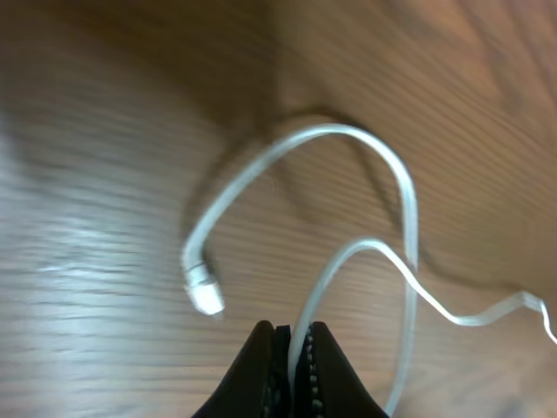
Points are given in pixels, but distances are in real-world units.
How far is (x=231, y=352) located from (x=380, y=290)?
3.35 inches

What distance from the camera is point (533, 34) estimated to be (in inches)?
6.06

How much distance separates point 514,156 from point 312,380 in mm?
182

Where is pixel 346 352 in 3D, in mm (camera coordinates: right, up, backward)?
(41, -85, -223)

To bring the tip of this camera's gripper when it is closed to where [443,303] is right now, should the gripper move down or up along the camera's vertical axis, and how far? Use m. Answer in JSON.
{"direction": "down", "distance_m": 0.029}

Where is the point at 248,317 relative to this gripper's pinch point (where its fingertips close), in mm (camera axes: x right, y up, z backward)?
(-16, -15, -74)

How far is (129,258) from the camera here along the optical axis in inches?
5.01

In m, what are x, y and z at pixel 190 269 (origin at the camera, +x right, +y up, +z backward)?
(-0.032, -0.023, -0.141)

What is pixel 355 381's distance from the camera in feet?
0.211

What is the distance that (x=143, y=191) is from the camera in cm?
11.8

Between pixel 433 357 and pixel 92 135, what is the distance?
0.928ft

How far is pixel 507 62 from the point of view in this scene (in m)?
0.156

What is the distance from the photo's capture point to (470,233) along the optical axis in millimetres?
216

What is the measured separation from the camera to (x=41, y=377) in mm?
137

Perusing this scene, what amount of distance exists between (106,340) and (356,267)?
11.3cm

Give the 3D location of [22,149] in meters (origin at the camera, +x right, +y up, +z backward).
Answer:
(-0.065, 0.015, -0.098)

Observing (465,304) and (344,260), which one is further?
(465,304)

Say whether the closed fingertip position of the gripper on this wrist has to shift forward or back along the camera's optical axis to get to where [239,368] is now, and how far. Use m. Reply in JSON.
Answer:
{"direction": "back", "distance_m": 0.026}

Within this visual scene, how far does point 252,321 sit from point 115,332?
0.057m

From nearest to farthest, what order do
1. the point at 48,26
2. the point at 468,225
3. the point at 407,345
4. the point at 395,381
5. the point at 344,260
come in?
the point at 48,26, the point at 344,260, the point at 468,225, the point at 407,345, the point at 395,381

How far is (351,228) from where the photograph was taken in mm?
167

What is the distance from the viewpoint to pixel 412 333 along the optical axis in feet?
0.814

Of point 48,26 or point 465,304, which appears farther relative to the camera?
point 465,304

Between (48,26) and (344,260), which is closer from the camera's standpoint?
(48,26)

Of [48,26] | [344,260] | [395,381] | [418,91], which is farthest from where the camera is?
[395,381]

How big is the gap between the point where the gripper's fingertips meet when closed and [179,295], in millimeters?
64
